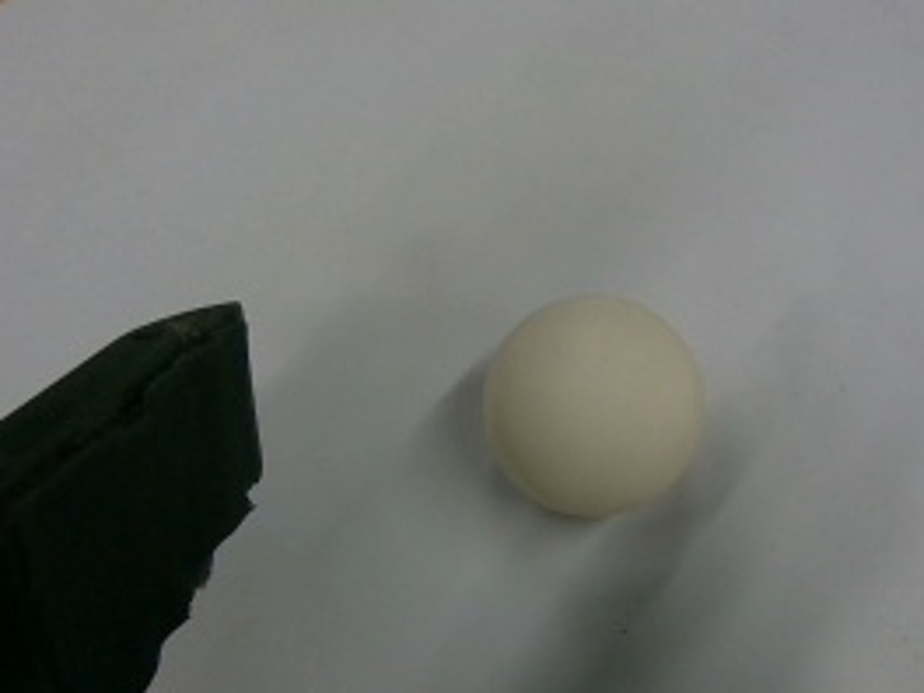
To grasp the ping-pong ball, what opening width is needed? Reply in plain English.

From the image, the width of the ping-pong ball is estimated at 0.04 m.

